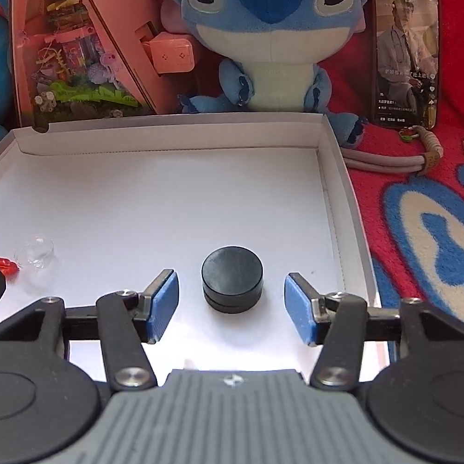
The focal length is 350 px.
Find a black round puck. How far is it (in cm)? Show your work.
Position in the image: (232, 278)
Edges: (232, 246), (232, 313)
Span in pixels = 313 - 246 = 67 px
Real span ~ 3.7 cm
Distance from the camera = focal length * real span / span in pixels = 350 * 3.7 / 67 = 19.3 cm
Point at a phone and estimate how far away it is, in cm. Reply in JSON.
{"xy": [406, 53], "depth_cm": 29.7}
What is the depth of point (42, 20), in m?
0.260
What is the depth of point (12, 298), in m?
0.186
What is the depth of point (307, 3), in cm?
21.5
